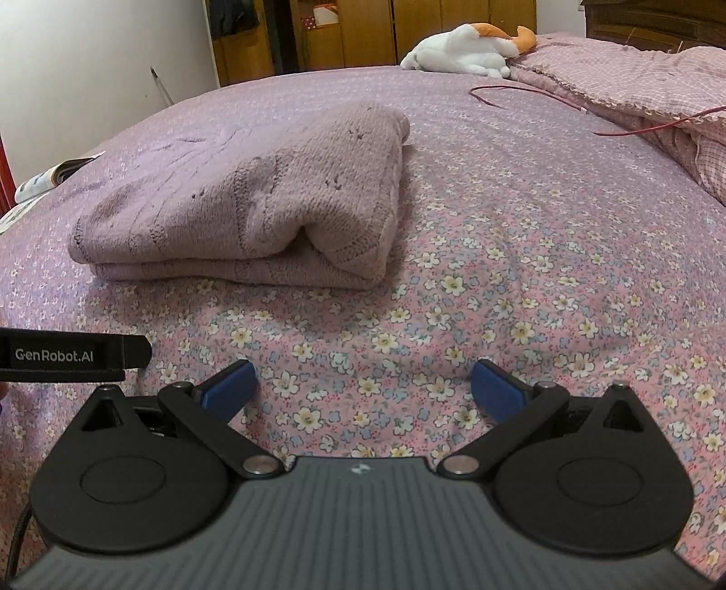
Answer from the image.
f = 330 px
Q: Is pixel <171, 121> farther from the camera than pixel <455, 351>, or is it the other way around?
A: It would be pixel <171, 121>.
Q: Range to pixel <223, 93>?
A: It's about 1038 millimeters away.
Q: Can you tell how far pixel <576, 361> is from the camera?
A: Around 129 millimeters.
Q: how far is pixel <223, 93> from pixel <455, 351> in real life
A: Around 1280 millimeters, point to point.
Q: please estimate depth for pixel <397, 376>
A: About 138 millimeters.
